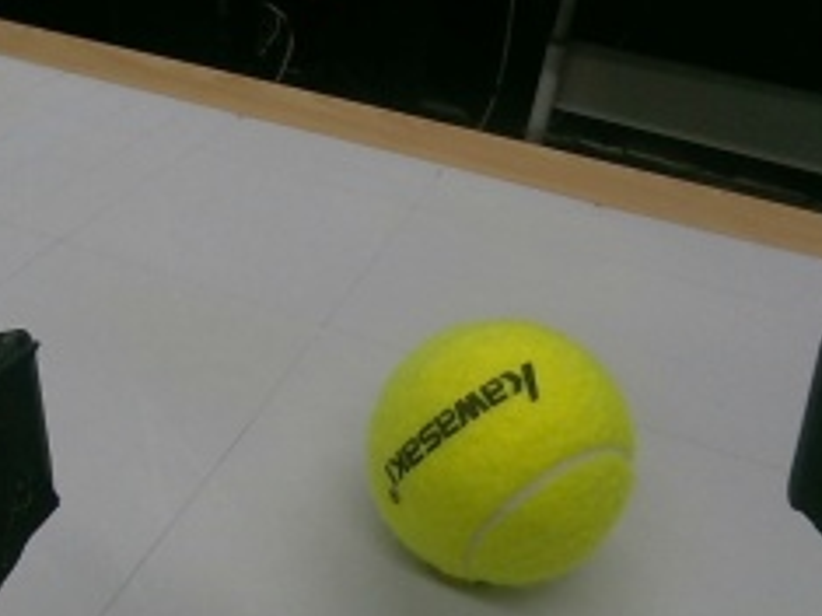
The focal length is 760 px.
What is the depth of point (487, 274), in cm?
31.9
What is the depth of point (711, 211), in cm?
41.1
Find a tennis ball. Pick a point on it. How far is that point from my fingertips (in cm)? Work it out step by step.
Where the fingertips would meet: pixel (415, 380), depth ≈ 11.2 cm
Tennis ball: pixel (498, 432), depth ≈ 16.6 cm
Forward = object depth - fingertip depth = 16.6 - 11.2 = 5.4 cm
Right of the fingertips ≈ 2.2 cm
Down from the fingertips ≈ 1.5 cm
Total distance = √(forward² + right² + down²) = √(5.4² + 2.2² + 1.5²) = 6.0 cm
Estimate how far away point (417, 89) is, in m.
1.69
